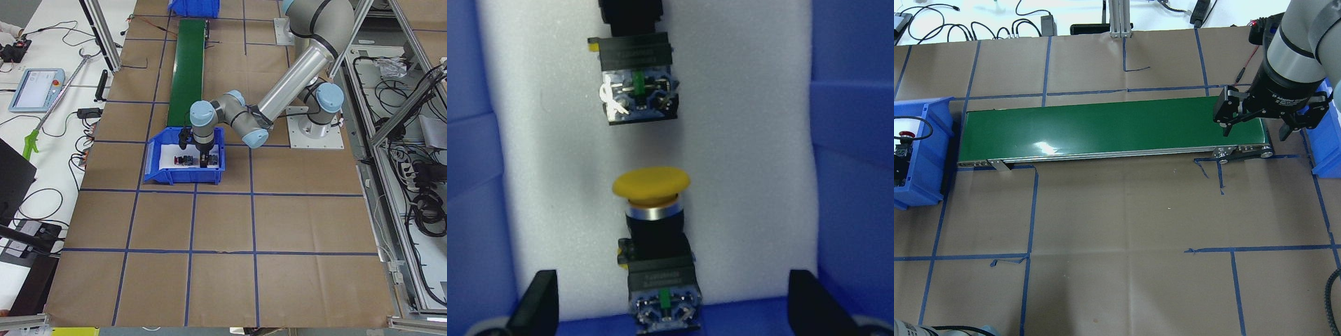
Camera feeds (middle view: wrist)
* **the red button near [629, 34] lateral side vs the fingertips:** left
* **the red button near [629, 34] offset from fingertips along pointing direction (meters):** 0.020
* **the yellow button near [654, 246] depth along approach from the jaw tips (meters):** 0.023
